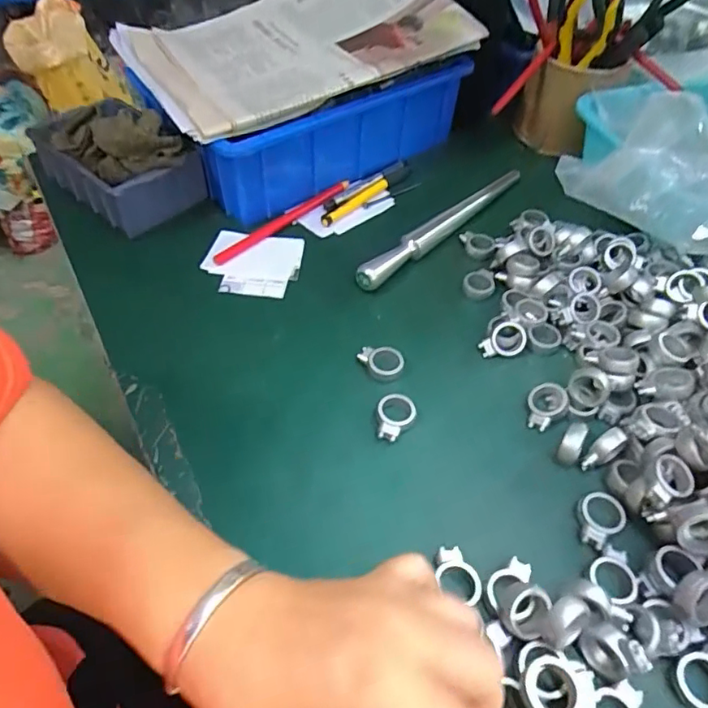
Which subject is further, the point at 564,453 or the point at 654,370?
the point at 654,370

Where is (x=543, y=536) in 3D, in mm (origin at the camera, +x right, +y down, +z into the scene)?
(112, 108, 315)

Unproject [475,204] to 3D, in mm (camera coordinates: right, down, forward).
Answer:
(116, -143, 506)

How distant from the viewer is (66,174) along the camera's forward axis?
19.42 inches

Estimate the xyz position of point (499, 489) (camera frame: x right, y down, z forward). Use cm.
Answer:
(9.2, 8.6, 33.6)

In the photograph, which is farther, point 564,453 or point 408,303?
point 408,303

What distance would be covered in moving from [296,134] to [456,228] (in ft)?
0.538

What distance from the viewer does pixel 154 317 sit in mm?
430

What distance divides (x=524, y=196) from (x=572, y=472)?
0.318m

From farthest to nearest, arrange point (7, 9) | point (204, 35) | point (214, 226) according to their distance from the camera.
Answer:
point (7, 9)
point (204, 35)
point (214, 226)

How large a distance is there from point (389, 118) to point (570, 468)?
355mm

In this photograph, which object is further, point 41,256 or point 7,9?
point 7,9

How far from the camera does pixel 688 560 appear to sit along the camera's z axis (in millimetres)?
284

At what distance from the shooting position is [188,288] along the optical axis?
1.469 ft

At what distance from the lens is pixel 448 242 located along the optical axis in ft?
1.571

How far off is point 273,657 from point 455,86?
1.740 feet

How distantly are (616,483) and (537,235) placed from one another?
8.81 inches

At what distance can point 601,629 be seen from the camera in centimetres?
26.3

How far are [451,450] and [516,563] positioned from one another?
0.082 meters

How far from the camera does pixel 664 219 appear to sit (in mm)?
415

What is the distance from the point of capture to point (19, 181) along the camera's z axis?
5.199ft

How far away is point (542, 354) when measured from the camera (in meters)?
0.403

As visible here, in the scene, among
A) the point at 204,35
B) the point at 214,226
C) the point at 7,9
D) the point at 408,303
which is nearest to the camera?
the point at 408,303
